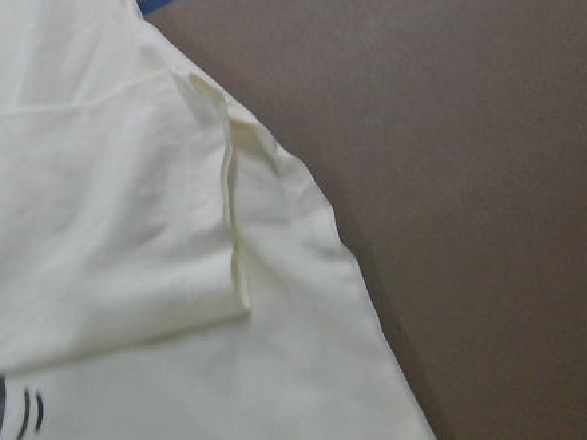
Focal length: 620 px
Tell me the distance between the camera and the point at (145, 348). Round it. Answer: Depth: 27 centimetres.
Tell me the distance between the camera and the point at (528, 306). Round it. Answer: Depth: 25 centimetres.
Tell me the distance between the camera and the point at (367, 278). Round it. Answer: Depth: 26 centimetres.
Tell me the distance between the camera and the point at (506, 163). Round it. Answer: Depth: 26 centimetres.
Tell me the distance between the camera and the point at (504, 250). Round it. Answer: Depth: 25 centimetres.
Tell me the distance between the camera and the point at (460, 153). Round it. Answer: Depth: 27 centimetres.
From the camera, how far is the point at (134, 408)? Round it. Answer: Maybe 26 centimetres.
